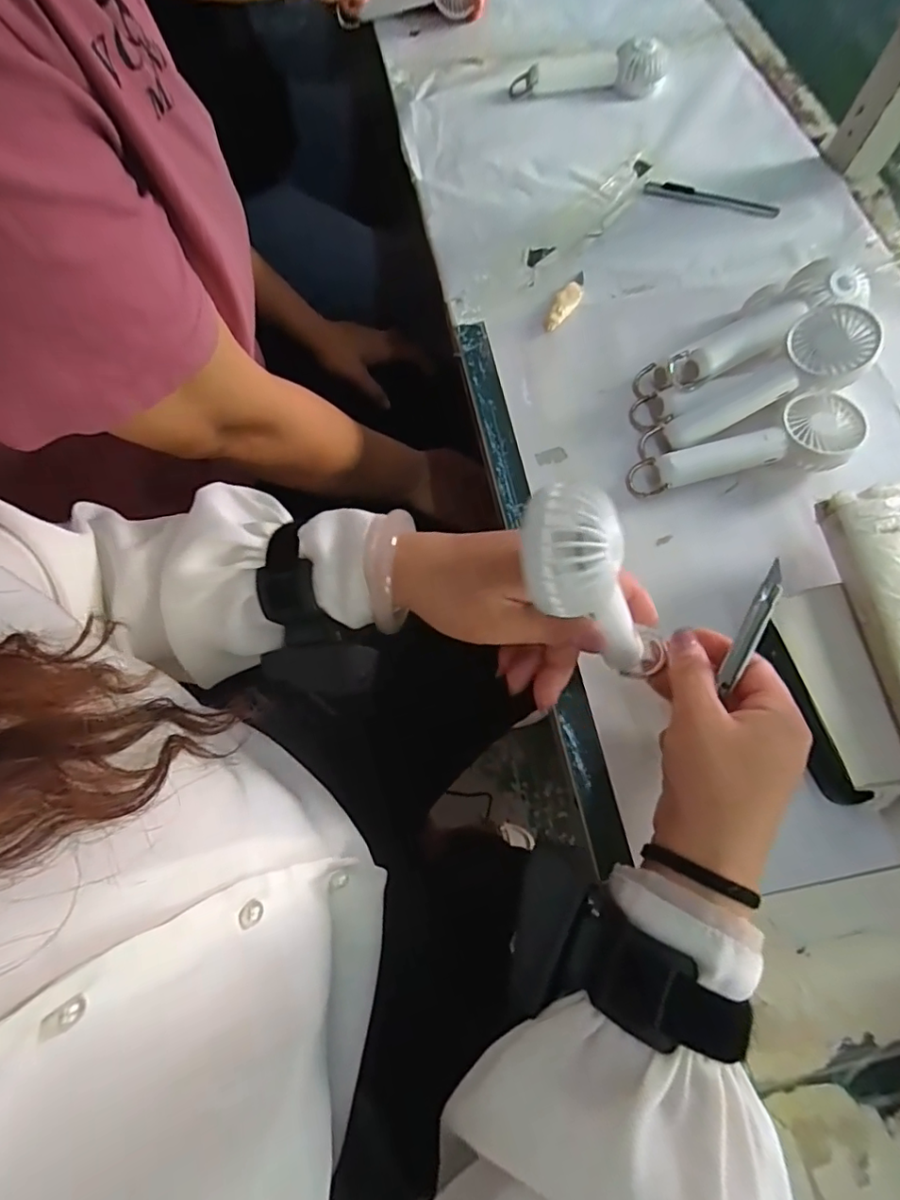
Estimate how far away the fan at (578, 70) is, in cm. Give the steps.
Endpoints: (516, 76), (665, 75)
Physical size ≈ 15.5 cm
Size in pixels = √((665 − 516)² + (76 − 75)²) = 149 px
Focal length ≈ 550 px
Distance from the camera = focal length × physical size ÷ size in pixels = 550 × 15.5 ÷ 149 = 57.2 cm
